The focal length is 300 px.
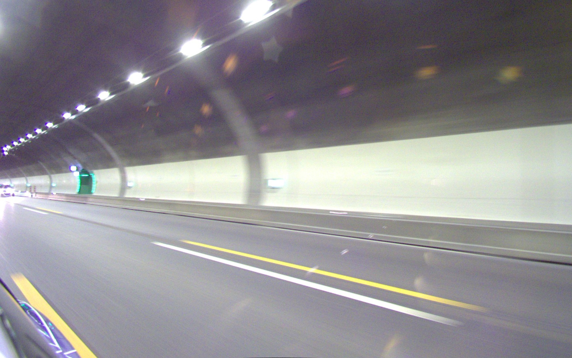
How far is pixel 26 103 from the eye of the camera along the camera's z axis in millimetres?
25802

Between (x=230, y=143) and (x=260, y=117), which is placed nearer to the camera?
(x=260, y=117)

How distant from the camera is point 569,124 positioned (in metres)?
8.84

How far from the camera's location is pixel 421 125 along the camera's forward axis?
37.4ft

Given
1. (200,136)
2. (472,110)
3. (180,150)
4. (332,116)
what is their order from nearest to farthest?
(472,110) < (332,116) < (200,136) < (180,150)

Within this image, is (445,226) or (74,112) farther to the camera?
(74,112)

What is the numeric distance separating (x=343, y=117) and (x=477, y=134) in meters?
5.11

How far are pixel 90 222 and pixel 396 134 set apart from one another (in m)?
12.1

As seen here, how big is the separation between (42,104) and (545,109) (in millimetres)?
33061

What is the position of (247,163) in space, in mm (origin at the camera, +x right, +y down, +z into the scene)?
(-2124, -907, 18389)

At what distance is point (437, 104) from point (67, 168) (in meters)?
48.7

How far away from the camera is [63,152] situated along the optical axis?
39.0 meters

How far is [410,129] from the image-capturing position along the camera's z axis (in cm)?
1170

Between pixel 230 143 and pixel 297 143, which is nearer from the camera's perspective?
pixel 297 143

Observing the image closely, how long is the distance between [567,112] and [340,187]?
8.14m

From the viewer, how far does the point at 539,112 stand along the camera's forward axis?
361 inches

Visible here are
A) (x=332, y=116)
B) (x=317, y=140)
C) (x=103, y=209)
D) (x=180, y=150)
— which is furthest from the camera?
(x=180, y=150)

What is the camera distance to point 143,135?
80.6 feet

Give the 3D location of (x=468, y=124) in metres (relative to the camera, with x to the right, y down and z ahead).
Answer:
(6.58, -1.82, 10.45)

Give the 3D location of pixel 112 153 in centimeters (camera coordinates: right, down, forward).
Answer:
(-1742, -243, 3062)

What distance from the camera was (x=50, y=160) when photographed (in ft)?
150

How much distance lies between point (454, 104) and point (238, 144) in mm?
11787

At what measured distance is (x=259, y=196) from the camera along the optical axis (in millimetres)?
17584
